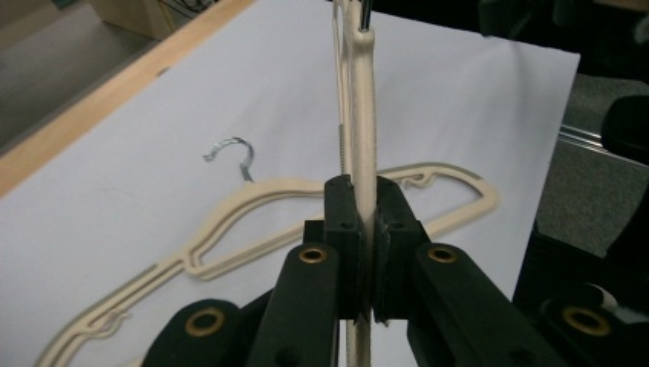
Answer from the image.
**Estimate the camera's range to the spot at column 88, row 43. No need to be exact. Spell it out.**
One thousand six hundred sixty-eight millimetres.

**Given the spot at column 291, row 187 and the spot at column 311, row 110, return the one farther from the camera.**
The spot at column 311, row 110.

**Which of the spot at column 427, row 29 and the spot at column 355, row 69 is at the front, depth-wise?**
The spot at column 355, row 69.

